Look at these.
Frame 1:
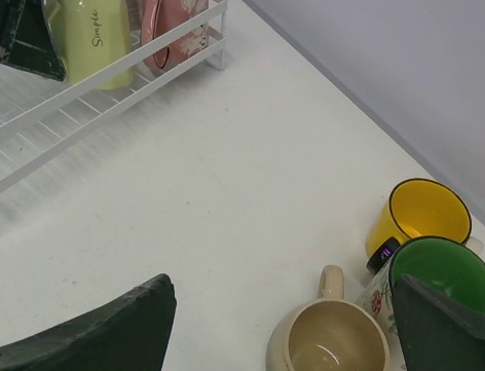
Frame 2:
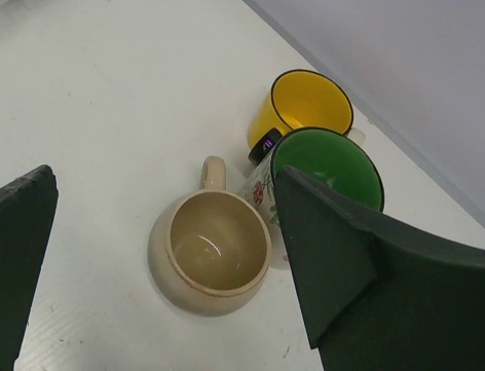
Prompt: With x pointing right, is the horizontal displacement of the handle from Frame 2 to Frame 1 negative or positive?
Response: positive

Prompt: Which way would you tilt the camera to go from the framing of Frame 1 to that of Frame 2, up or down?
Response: down

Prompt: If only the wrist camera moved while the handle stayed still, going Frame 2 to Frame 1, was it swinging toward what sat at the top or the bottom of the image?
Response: the top

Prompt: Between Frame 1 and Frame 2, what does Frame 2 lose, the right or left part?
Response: left

